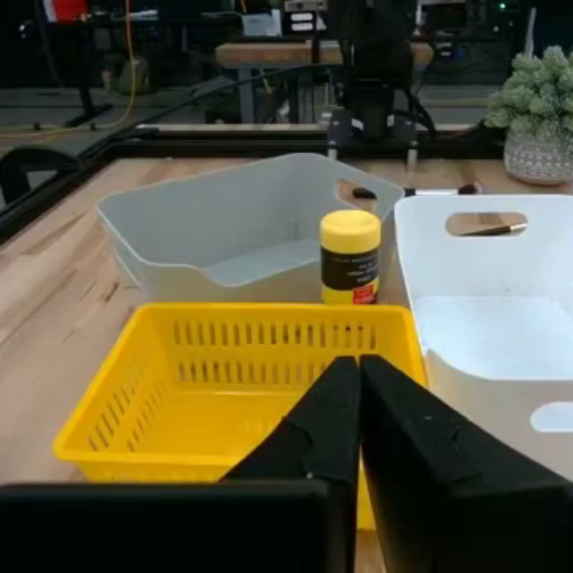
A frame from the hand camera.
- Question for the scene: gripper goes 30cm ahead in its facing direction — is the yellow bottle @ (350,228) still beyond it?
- no
